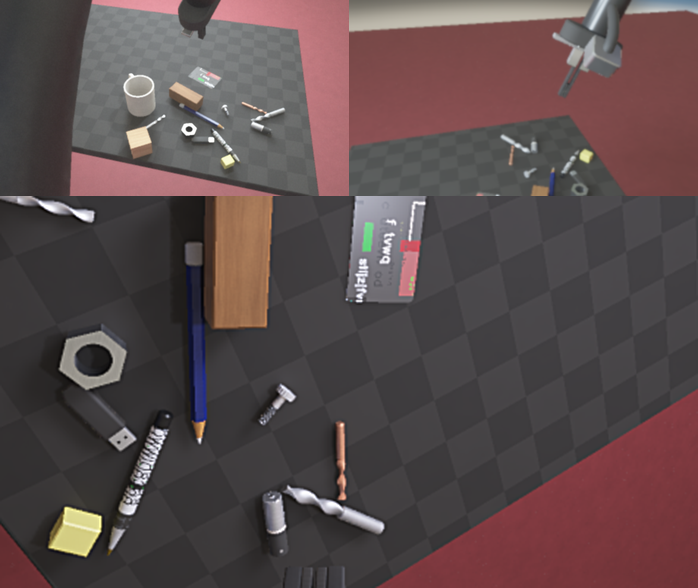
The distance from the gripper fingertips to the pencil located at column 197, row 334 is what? Approximately 24.3 centimeters
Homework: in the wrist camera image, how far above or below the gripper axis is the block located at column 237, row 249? 2.5 centimeters up
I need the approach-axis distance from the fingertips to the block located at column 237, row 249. Approximately 21.6 centimeters
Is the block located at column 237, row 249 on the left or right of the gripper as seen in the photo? Left
